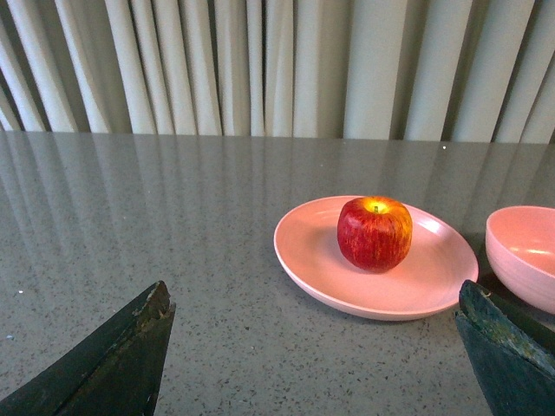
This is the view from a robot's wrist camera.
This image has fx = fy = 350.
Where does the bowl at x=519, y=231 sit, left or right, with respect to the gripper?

right

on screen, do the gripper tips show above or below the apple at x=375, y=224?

below

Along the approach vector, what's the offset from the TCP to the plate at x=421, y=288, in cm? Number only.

16.3

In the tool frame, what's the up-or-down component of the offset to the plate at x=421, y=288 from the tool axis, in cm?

down by 15.0

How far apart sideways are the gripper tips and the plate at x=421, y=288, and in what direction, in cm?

right by 12.4

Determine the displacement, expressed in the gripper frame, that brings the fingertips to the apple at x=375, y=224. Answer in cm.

right by 7.7, down by 9.1, forward by 18.0

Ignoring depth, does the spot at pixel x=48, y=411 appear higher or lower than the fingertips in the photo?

lower

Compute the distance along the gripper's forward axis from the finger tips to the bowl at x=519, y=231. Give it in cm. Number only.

22.1

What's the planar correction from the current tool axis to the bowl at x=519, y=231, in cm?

right by 24.2, down by 12.5

